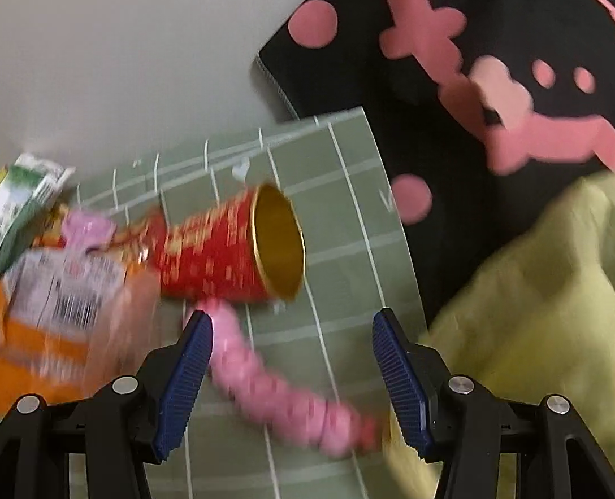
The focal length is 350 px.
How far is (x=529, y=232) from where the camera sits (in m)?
0.227

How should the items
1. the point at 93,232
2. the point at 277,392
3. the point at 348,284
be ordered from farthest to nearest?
1. the point at 93,232
2. the point at 348,284
3. the point at 277,392

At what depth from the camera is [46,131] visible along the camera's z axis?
0.256 m

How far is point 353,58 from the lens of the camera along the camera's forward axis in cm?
25.0

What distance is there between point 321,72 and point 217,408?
10.42 inches

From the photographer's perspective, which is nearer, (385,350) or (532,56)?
(385,350)

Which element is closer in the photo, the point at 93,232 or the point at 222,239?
the point at 222,239

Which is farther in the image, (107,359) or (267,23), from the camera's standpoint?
(267,23)

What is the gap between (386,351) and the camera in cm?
10.7

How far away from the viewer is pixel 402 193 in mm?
273

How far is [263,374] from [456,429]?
5.93 inches

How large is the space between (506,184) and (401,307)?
0.115 metres

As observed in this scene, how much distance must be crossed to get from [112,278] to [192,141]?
15.6 cm

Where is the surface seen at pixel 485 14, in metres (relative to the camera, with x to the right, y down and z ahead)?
(0.128, -0.162, 0.181)

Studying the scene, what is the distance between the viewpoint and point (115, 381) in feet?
0.241

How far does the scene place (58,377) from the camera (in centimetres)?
16.8

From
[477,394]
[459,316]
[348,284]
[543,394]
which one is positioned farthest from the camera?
[348,284]

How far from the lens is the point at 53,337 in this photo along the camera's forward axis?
0.176m

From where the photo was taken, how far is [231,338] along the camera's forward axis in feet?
0.697

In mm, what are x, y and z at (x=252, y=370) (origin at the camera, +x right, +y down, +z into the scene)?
(-32, 73, 200)

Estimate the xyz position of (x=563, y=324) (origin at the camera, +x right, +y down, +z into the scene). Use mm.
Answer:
(91, 28, 98)

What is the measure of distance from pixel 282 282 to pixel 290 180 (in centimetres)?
7.1

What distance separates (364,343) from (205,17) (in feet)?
0.928
